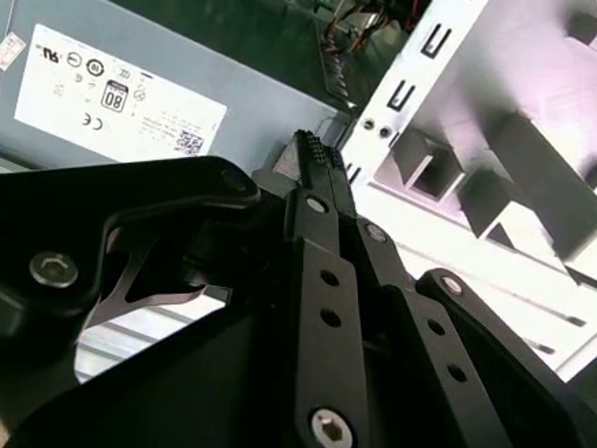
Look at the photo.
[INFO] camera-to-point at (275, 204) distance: 12.3cm
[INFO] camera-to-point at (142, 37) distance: 19.5cm
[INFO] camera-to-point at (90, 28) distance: 19.3cm
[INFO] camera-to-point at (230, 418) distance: 7.0cm
